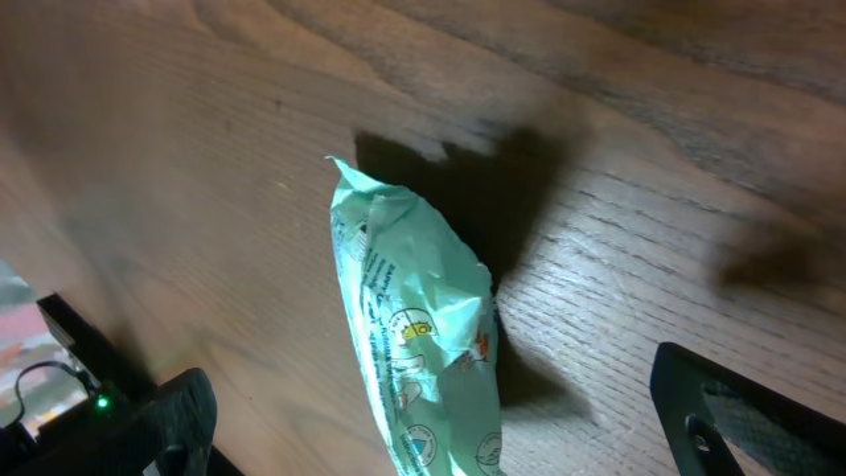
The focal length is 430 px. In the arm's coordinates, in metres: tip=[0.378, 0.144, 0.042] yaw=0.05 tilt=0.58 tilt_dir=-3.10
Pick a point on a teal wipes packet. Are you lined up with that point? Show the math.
Teal wipes packet: at (413, 275)
Where the gripper would land: (496, 306)
Offset right in the image ≈ -0.018 m
Offset up in the image ≈ 0.012 m
Image right, in the arm's axes = (cos(yaw), sin(yaw)) = (cos(0.05), sin(0.05)) = (0.999, 0.050)
Image up, in the arm's axes = (-sin(yaw), cos(yaw)) = (-0.050, 0.999)
Move = offset right × image right + offset up × image up = -0.018 × (0.999, 0.050) + 0.012 × (-0.050, 0.999) = (-0.019, 0.011) m
Target = tip + move = (0.378, 0.144) + (-0.019, 0.011) = (0.359, 0.155) m
Distance to move = √((-0.019)² + 0.011²) = 0.022 m
Lined up (within 0.02 m)? 0.022 ≥ 0.02, so no
